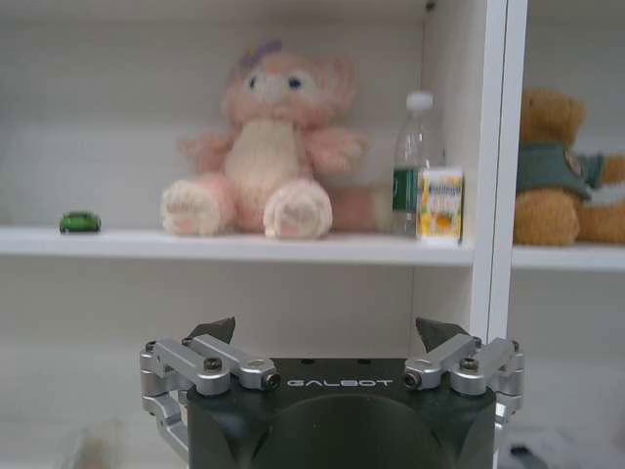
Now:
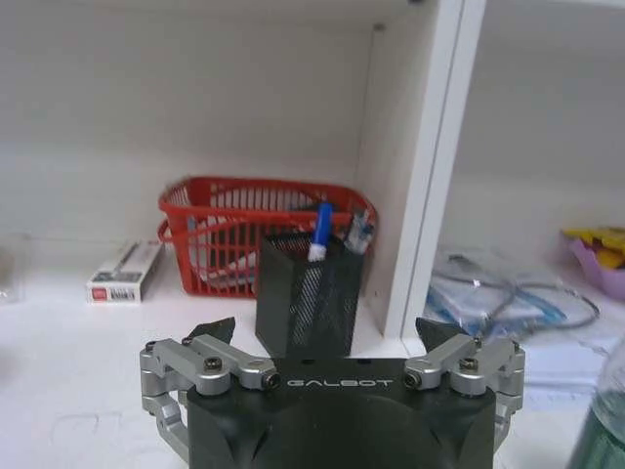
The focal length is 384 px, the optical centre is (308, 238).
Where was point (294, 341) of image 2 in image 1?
out of view
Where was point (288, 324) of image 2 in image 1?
out of view
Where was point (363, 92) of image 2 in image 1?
[411, 289]
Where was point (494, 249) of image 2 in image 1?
[559, 429]
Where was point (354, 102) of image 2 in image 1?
[404, 298]
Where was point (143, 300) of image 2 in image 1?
out of view
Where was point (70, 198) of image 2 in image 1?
hidden
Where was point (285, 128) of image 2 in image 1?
[344, 322]
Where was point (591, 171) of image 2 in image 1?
out of view
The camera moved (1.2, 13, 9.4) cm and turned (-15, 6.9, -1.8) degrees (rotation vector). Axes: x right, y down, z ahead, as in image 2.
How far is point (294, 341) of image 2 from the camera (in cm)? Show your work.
In image 1: out of view, so can't triangulate
Depth by eye ≈ 33.1 cm
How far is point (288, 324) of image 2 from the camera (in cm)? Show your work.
In image 1: out of view, so can't triangulate
Depth by eye ≈ 32.1 cm
